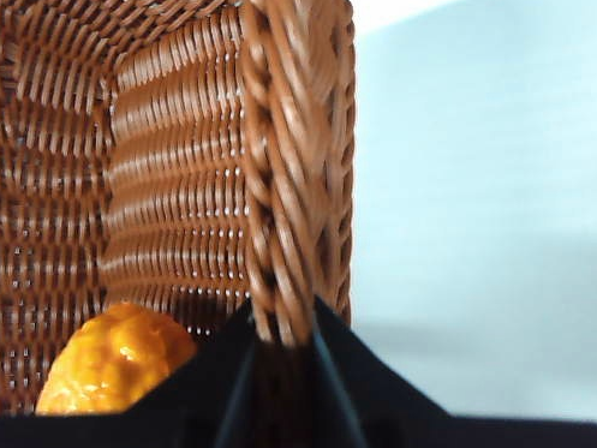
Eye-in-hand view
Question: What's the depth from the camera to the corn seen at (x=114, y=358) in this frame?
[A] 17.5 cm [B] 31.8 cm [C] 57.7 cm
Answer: A

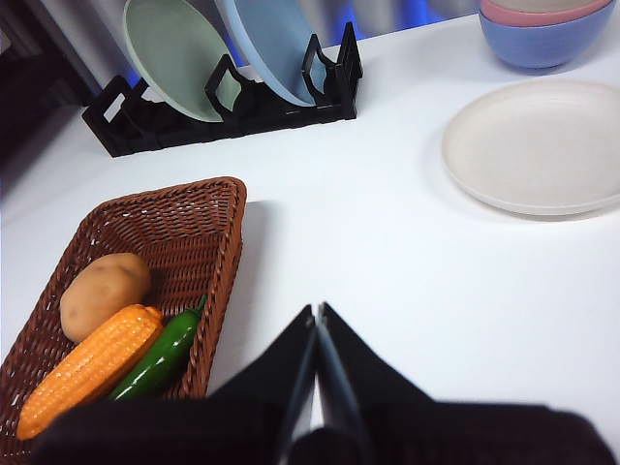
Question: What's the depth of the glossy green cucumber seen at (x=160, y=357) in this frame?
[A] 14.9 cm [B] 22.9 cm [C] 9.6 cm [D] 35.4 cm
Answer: D

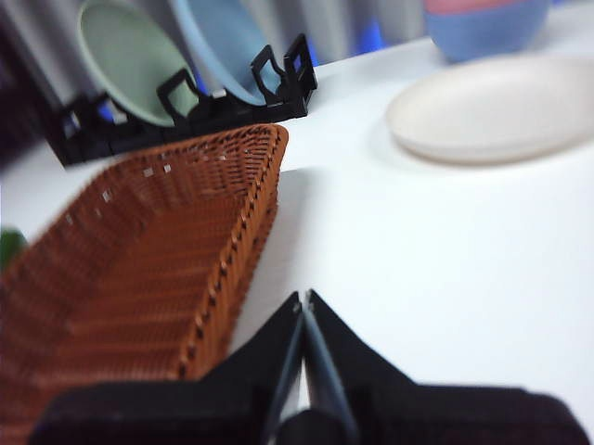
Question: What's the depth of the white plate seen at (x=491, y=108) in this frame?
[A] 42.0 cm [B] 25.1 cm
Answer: A

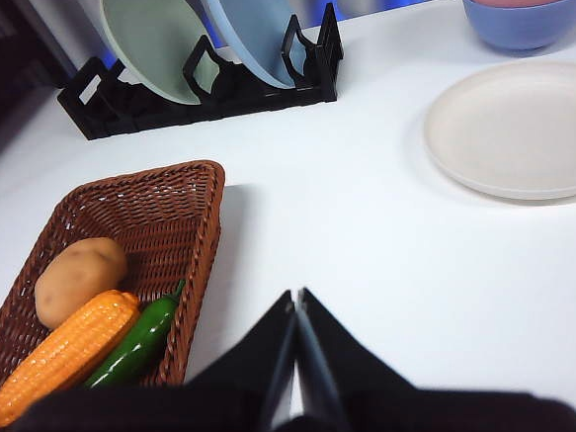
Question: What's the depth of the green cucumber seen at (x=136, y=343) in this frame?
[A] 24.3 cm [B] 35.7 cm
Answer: B

